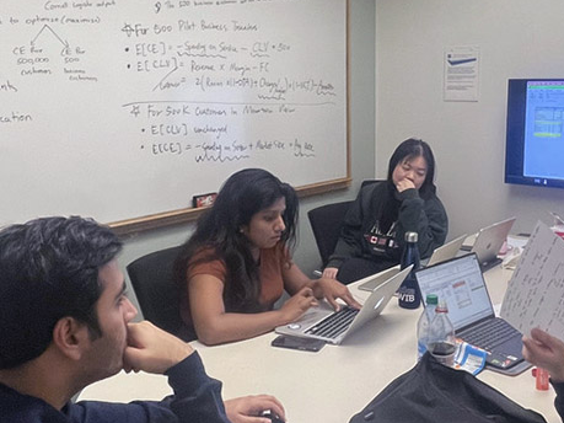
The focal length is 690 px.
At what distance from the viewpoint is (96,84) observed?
298 centimetres

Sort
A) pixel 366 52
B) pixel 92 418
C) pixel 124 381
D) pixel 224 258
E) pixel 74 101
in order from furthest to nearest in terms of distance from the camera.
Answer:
pixel 366 52
pixel 74 101
pixel 224 258
pixel 124 381
pixel 92 418

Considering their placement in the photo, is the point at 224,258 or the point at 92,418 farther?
the point at 224,258

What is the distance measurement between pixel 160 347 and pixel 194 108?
2.23m

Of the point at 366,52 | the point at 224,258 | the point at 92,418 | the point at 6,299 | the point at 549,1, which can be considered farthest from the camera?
the point at 366,52

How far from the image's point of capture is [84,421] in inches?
52.9

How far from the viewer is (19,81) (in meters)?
2.75

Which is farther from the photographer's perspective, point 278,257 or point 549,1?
point 549,1

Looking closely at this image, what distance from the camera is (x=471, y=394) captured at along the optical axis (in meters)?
1.33

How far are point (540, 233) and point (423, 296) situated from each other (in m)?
0.41

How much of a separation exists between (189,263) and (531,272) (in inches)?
42.7

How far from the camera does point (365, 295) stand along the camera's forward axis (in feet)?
7.74

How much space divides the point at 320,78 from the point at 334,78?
13 centimetres

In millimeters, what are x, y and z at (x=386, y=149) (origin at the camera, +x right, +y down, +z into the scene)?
(672, -393, 4325)

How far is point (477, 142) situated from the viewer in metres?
3.84

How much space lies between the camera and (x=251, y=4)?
3.51 metres

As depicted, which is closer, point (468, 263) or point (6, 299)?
point (6, 299)

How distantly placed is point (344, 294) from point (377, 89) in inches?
95.0

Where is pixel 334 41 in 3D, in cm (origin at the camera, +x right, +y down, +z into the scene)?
(32, -98, 399)

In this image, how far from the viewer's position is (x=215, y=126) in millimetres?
3431

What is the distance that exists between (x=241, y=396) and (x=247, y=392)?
0.12 ft

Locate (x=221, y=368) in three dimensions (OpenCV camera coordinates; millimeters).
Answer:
(-145, 401, 1798)

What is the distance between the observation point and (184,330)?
2.24m
